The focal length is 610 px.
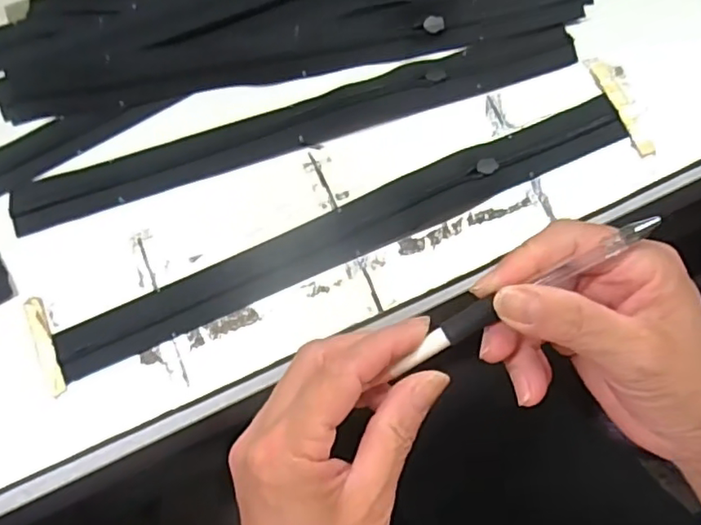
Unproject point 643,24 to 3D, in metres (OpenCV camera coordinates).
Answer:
(0.233, -0.190, 0.483)

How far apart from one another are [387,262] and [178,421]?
149 mm

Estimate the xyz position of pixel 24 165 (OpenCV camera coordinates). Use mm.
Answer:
(-200, -60, 373)

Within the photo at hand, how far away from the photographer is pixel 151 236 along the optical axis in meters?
0.359

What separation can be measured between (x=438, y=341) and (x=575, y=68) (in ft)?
0.699

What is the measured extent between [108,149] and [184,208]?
0.062 m

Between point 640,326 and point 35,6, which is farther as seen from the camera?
point 35,6

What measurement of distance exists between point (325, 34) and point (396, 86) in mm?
54

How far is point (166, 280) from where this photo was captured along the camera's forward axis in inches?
13.86

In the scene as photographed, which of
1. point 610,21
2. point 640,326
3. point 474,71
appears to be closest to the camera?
point 640,326

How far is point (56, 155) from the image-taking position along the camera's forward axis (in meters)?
0.373

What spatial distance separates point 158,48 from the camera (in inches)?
14.66

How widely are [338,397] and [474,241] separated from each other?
14.7 cm

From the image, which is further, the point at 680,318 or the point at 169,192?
the point at 169,192

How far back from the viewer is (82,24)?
0.386 m

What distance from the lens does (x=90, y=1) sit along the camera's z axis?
1.296 feet

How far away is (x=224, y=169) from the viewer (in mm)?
368

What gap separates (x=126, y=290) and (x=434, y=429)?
0.221m

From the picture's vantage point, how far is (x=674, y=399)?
9.71 inches

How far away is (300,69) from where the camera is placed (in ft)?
1.241

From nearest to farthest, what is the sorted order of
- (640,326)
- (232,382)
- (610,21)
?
1. (640,326)
2. (232,382)
3. (610,21)

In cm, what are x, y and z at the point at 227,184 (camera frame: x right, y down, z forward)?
(-7.4, -4.7, 36.6)

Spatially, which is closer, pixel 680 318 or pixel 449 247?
pixel 680 318
